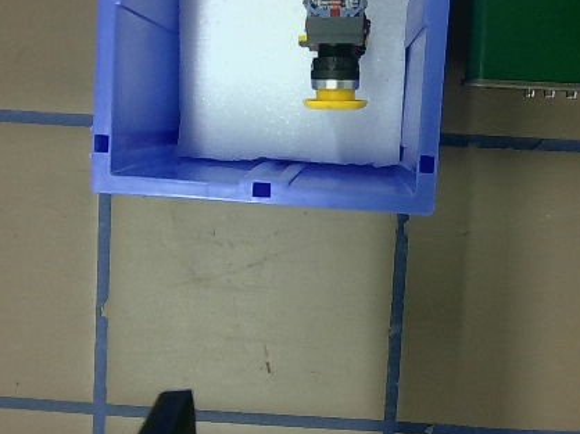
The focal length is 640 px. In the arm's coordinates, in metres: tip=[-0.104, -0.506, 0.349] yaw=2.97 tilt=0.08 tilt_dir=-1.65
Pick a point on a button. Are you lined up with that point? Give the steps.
Button: pixel (336, 49)
Spot straight below the gripper: (359, 229)
Offset right in the picture ≈ -0.013 m
Offset up in the picture ≈ 0.122 m
Picture right, in the arm's axes = (cos(yaw), sin(yaw)) = (cos(2.97), sin(2.97)) = (-0.985, 0.171)
Picture up, in the arm's axes = (-sin(yaw), cos(yaw)) = (-0.171, -0.985)
Move = offset right × picture right + offset up × picture up = -0.013 × (-0.985, 0.171) + 0.122 × (-0.171, -0.985) = (-0.008, -0.122) m
Target = tip + move = (-0.104, -0.506) + (-0.008, -0.122) = (-0.112, -0.628) m
Distance to move = √((-0.008)² + (-0.122)²) = 0.122 m
Lined up (within 0.02 m)? 0.122 ≥ 0.02, so no
